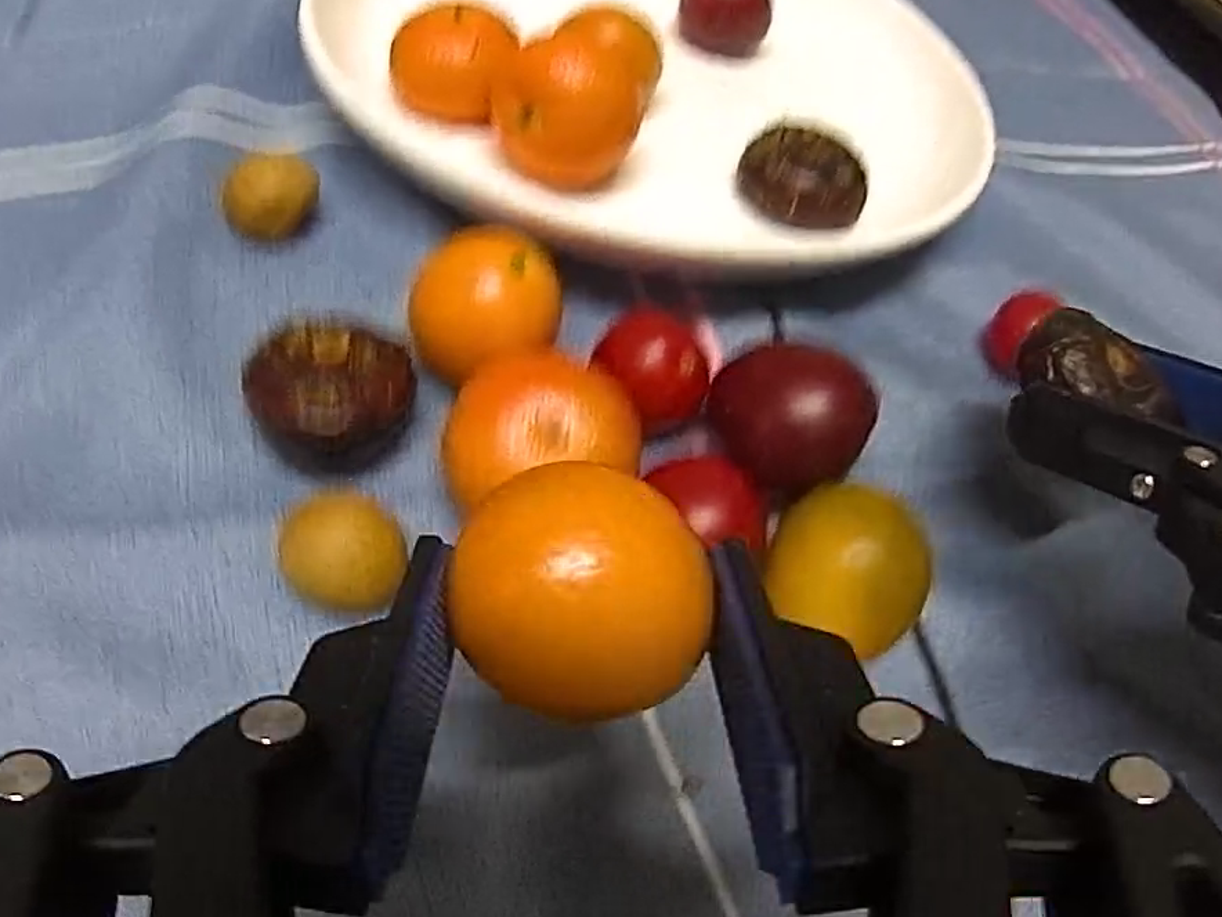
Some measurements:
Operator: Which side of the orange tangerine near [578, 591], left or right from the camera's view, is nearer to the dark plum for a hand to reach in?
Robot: right
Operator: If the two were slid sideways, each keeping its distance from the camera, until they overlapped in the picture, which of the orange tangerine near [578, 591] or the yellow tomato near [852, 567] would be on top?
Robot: the orange tangerine
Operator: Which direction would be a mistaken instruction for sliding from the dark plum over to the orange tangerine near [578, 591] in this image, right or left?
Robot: right
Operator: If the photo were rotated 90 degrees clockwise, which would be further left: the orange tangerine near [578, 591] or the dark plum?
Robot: the orange tangerine
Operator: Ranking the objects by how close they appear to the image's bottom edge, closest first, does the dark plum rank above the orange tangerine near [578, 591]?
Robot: no
